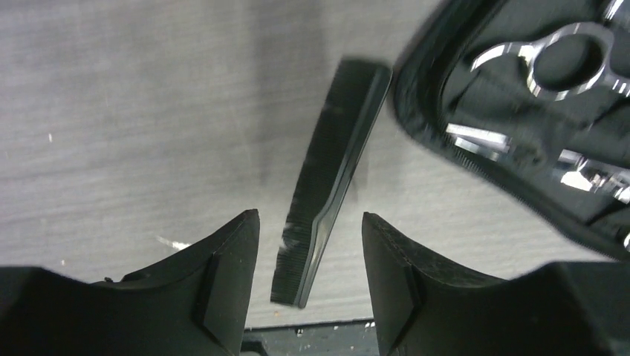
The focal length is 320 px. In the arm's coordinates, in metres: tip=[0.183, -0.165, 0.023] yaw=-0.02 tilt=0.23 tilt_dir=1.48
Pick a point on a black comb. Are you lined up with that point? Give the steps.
Black comb: at (359, 87)
Going straight down, the gripper lands at: (308, 198)
Gap right in the image ≈ 0.021 m
Gap up in the image ≈ 0.058 m
Image right, in the arm's axes = (cos(yaw), sin(yaw)) = (cos(-0.02), sin(-0.02)) = (1.000, -0.020)
Image up, in the arm's axes = (-sin(yaw), cos(yaw)) = (0.020, 1.000)
Move = gap right × image right + gap up × image up = 0.021 × (1.000, -0.020) + 0.058 × (0.020, 1.000) = (0.022, 0.058) m
Goal = tip + move = (0.183, -0.165) + (0.022, 0.058) = (0.205, -0.107) m
Length of the move = √(0.022² + 0.058²) = 0.062 m
Lined up (within 0.02 m)? 0.062 ≥ 0.02, so no
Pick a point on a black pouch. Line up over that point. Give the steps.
Black pouch: at (567, 133)
Going straight down, the gripper lands at: (308, 198)
Gap right in the image ≈ 0.105 m
Gap up in the image ≈ 0.042 m
Image right, in the arm's axes = (cos(yaw), sin(yaw)) = (cos(-0.02), sin(-0.02)) = (1.000, -0.020)
Image up, in the arm's axes = (-sin(yaw), cos(yaw)) = (0.020, 1.000)
Move = gap right × image right + gap up × image up = 0.105 × (1.000, -0.020) + 0.042 × (0.020, 1.000) = (0.106, 0.040) m
Goal = tip + move = (0.183, -0.165) + (0.106, 0.040) = (0.289, -0.125) m
Length of the move = √(0.106² + 0.040²) = 0.113 m
Lined up before moving (within 0.02 m)? 0.113 ≥ 0.02, so no
